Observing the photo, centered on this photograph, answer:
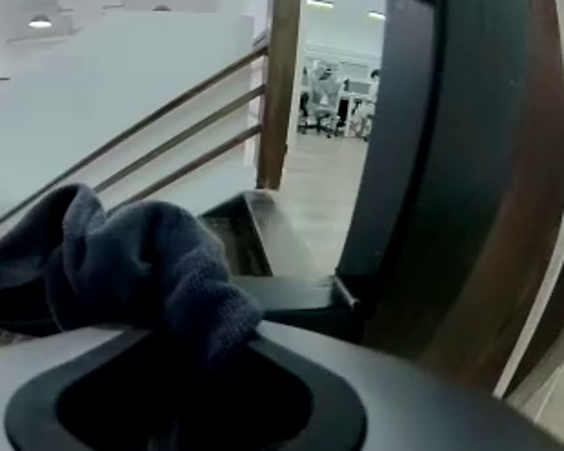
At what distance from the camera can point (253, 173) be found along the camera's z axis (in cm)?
154.2

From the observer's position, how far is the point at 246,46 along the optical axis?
1270 millimetres

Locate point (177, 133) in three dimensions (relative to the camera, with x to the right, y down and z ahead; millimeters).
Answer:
(-544, -492, 1343)

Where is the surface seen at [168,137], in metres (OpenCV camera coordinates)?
(-0.595, -0.474, 1.337)

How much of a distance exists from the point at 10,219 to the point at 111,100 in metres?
1.108

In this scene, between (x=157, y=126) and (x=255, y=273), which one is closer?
(x=255, y=273)

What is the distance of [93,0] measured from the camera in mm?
3489

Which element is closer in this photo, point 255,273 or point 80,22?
point 255,273

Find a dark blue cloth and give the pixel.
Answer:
(124, 264)

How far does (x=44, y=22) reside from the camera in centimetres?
333.6

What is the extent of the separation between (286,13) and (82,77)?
3.755 feet

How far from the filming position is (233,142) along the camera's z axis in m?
1.440

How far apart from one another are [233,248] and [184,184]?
0.507m

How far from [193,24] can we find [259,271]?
4.145ft

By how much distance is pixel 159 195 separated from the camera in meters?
1.454

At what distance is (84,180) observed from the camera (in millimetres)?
1304

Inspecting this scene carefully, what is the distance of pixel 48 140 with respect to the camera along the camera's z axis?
45.42 inches

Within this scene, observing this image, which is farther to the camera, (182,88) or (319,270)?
(182,88)
